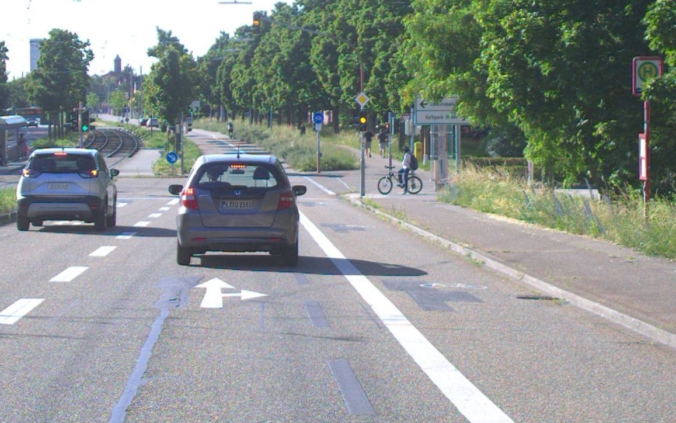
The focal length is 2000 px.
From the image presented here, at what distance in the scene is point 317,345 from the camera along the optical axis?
15.8m

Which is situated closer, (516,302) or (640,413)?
(640,413)

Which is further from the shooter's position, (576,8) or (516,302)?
(576,8)

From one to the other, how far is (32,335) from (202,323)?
178cm

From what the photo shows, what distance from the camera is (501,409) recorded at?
11.9 m

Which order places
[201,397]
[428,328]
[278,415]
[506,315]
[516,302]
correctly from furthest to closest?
1. [516,302]
2. [506,315]
3. [428,328]
4. [201,397]
5. [278,415]

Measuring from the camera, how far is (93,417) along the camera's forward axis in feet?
36.8

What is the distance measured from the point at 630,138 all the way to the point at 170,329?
21721 millimetres

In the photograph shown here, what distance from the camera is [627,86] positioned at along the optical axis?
3737 centimetres

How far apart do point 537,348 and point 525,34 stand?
2280 cm

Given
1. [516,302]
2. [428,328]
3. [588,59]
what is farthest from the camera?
[588,59]

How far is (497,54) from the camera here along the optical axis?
41.3 metres

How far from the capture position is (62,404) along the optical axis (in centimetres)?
1183

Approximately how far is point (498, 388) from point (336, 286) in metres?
9.75

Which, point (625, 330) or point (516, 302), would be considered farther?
point (516, 302)

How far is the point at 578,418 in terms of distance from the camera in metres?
11.5

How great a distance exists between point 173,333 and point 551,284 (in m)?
8.38

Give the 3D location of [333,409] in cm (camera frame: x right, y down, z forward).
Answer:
(-3, 115, 1172)

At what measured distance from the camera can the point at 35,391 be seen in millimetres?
12436

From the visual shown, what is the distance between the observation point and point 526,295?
858 inches

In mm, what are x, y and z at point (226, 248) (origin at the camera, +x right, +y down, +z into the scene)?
(-1492, 485, 26758)

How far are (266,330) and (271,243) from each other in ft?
30.9

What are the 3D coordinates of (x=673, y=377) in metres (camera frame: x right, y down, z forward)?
(2.33, 1.14, 13.96)
